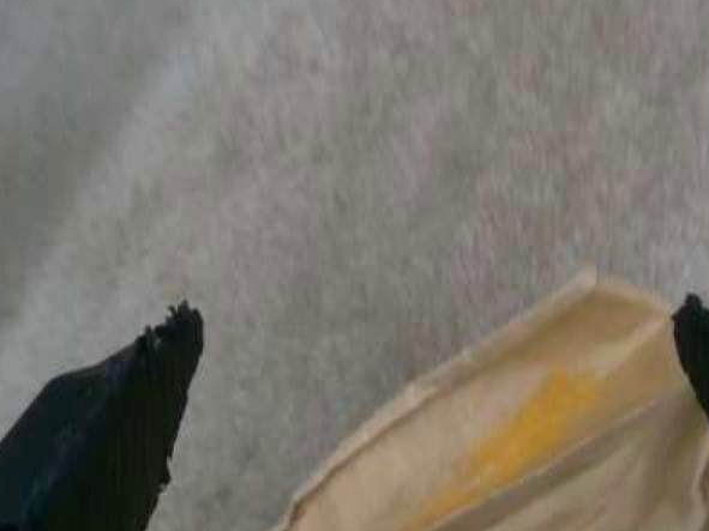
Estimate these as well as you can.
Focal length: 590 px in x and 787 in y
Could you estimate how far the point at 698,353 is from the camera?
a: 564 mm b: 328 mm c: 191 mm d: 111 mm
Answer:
d
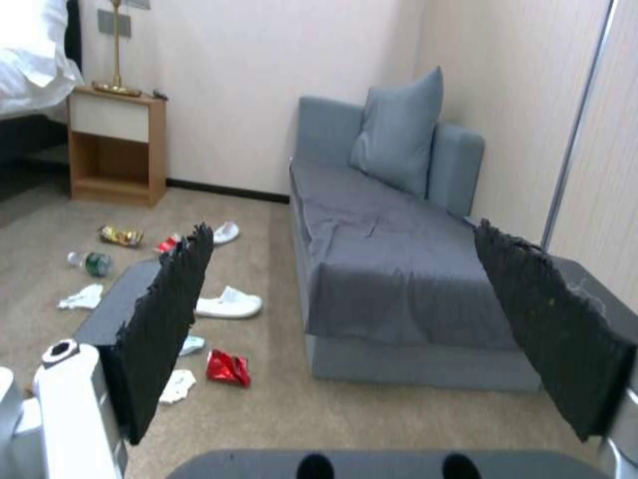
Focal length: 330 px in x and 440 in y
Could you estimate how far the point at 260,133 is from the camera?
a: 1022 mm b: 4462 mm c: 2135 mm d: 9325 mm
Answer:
c
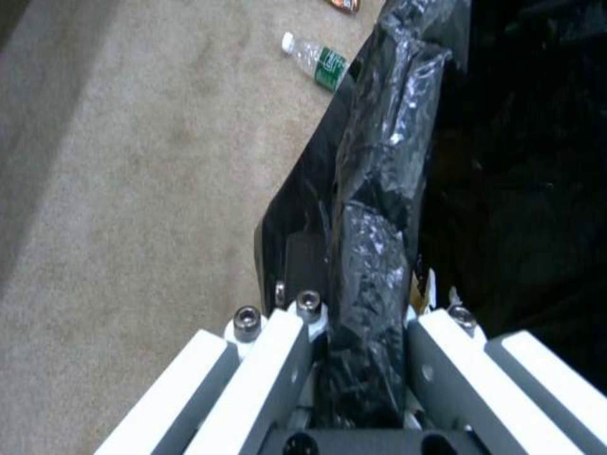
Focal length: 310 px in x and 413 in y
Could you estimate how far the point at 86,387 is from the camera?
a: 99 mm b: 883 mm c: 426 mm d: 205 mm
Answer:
c
